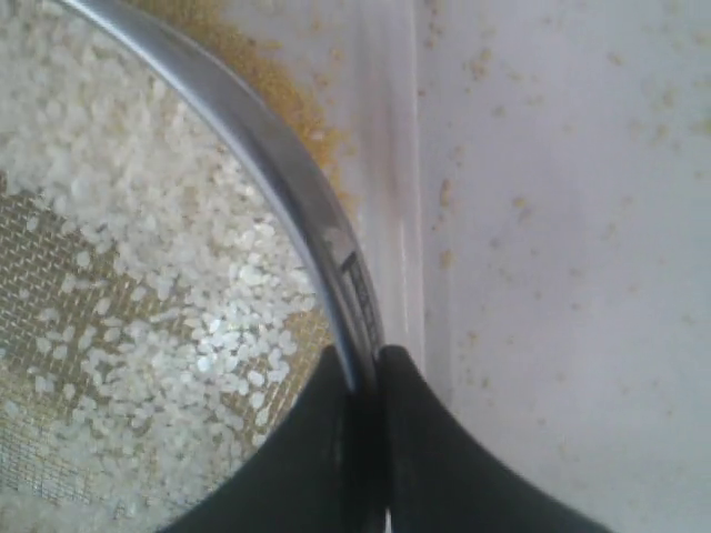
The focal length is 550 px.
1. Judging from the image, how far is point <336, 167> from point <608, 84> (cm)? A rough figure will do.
8 centimeters.
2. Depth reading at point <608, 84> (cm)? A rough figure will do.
15 centimeters.
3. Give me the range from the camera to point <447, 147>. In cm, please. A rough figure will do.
16 centimeters.
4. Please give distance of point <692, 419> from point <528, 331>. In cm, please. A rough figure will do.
6 centimeters.
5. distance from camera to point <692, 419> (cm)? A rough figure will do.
18 centimeters.
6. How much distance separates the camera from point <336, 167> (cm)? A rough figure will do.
16 centimeters.
